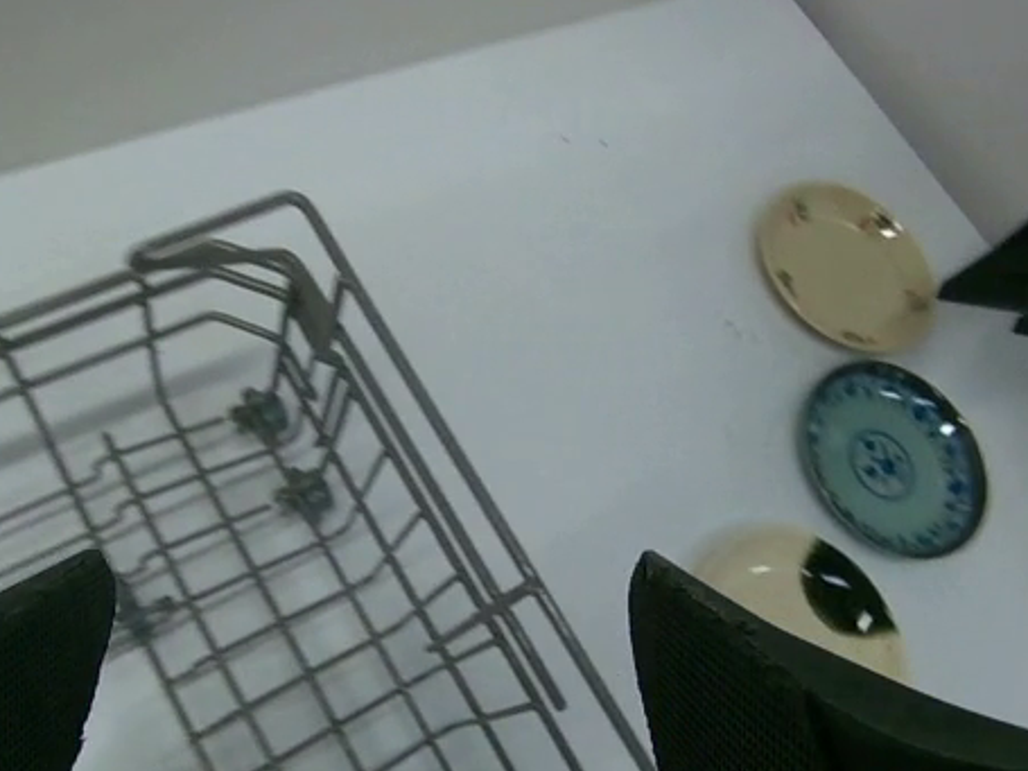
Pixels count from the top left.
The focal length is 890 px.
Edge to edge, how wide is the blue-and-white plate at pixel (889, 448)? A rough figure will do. 15 cm
